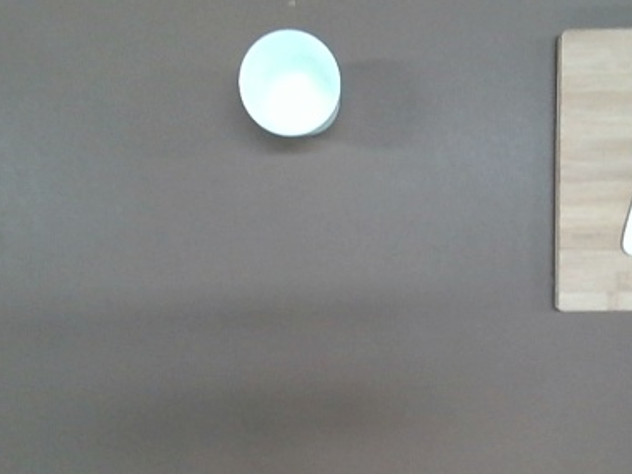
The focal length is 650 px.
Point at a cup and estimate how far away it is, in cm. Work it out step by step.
Location: (287, 75)
Edge pixels: (289, 29), (289, 136)
Apparent span = 136 − 29 = 107 px
Physical span ≈ 8.0 cm
Distance = focal length × physical span / apparent span = 650 × 8.0 / 107 = 48.6 cm
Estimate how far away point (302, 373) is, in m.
0.605
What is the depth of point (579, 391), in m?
0.604
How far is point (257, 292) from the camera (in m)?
0.594
